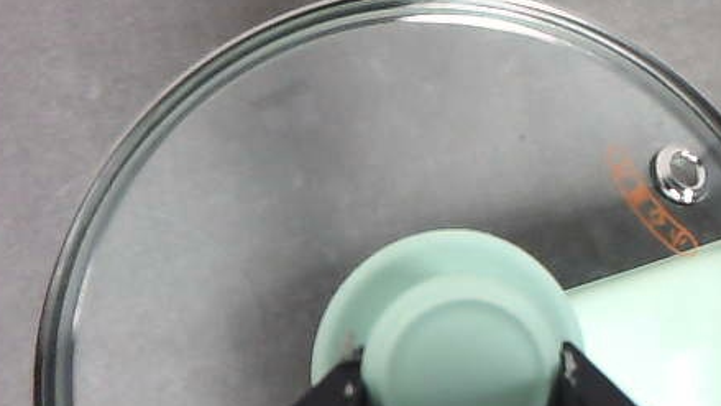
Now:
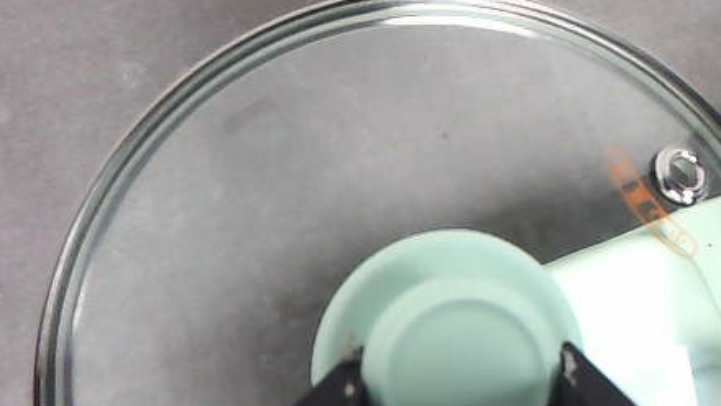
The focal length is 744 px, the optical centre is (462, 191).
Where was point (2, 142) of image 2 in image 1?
[91, 117]
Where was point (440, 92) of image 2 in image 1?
[520, 95]
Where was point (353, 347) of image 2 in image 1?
on the gripper
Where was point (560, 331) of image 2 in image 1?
on the gripper
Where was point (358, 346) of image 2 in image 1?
on the gripper
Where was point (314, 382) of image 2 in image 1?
on the gripper
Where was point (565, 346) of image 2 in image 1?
on the gripper
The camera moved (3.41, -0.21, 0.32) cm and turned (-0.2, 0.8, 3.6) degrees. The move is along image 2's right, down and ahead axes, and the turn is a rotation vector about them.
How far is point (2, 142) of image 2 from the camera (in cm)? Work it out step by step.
Match in image 1: (91, 117)
Lens distortion: small
Corrected for the turn = (91, 117) rotated by (0.2, -0.8, -3.6) degrees = (74, 138)
Shift in x = 74 - 2 = 72 px
Pixels from centre = 74 - 462 = -388 px
Depth = (focal length × move right - pixels from centre × move ahead) / shift = (744 × 3.41 - (-388) × 0.32) / 72 = (2537.04 - (-124.16)) / 72 = 2661.2 / 72 = 37.0 cm
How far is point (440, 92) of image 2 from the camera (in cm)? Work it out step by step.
Match in image 1: (520, 95)
Lens distortion: small
Corrected for the turn = (520, 95) rotated by (0.2, -0.8, -3.6) degrees = (503, 89)
Shift in x = 503 - 440 = 63 px
Pixels from centre = 503 - 462 = 41 px
Depth = (focal length × move right - pixels from centre × move ahead) / shift = (744 × 3.41 - 41 × 0.32) / 63 = (2537.04 - 13.12) / 63 = 2523.92 / 63 = 40.1 cm
